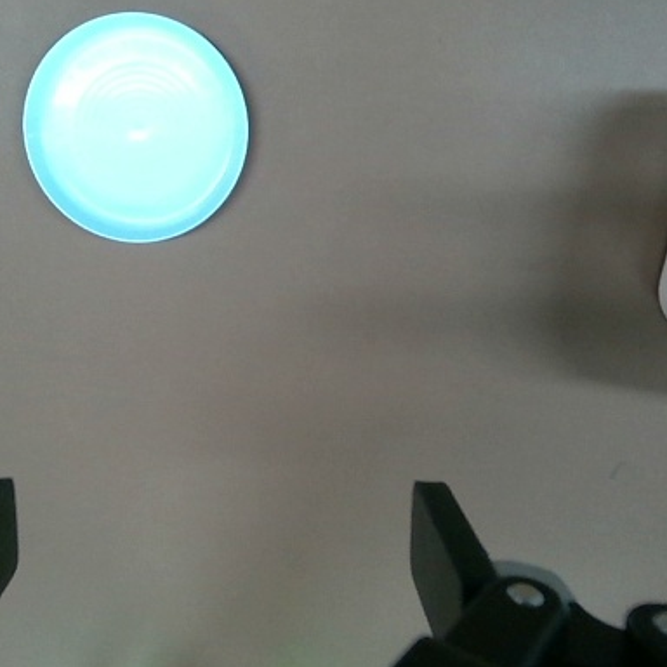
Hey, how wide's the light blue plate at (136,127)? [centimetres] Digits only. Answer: 18.5
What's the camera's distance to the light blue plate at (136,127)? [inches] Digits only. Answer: 22.0
